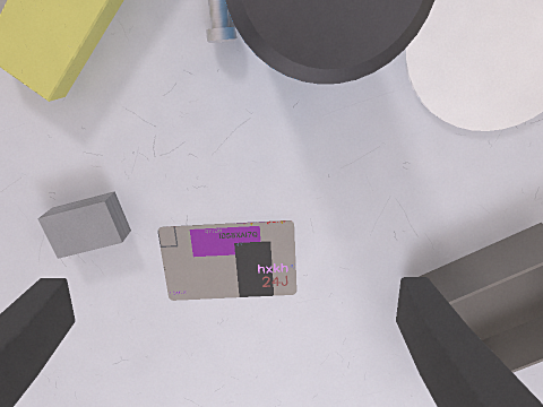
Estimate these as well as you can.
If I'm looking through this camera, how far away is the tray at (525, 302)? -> around 28.6cm
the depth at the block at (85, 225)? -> around 24.9cm
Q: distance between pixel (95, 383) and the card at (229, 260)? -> around 14.5cm
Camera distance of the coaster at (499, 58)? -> around 23.0cm
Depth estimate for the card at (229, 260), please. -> around 27.7cm
